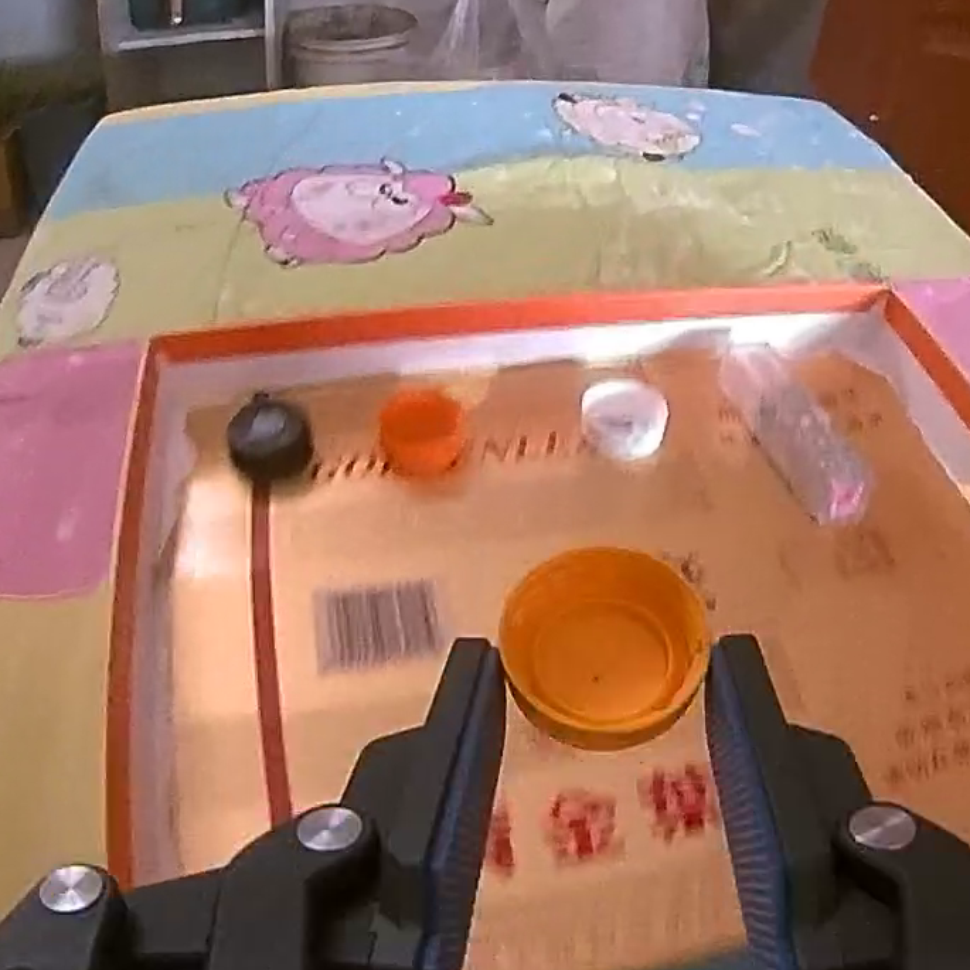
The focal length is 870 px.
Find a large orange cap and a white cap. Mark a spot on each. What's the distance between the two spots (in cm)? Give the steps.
Large orange cap: at (605, 646), depth ~ 12.5 cm
White cap: at (626, 415), depth ~ 30.6 cm
Gap across the image ~ 3.9 cm
Depth gap = 30.6 - 12.5 = 18.1 cm
Total distance = sqrt(gap across the image**2 + depth gap**2) = sqrt(3.9**2 + 18.1**2) = 18.5 cm
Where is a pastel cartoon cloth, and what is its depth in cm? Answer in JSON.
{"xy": [407, 200], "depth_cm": 42.7}
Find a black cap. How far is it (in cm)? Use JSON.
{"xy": [272, 434], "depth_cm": 27.5}
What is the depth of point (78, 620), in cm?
22.3
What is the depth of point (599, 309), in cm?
32.7
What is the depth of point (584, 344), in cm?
33.3
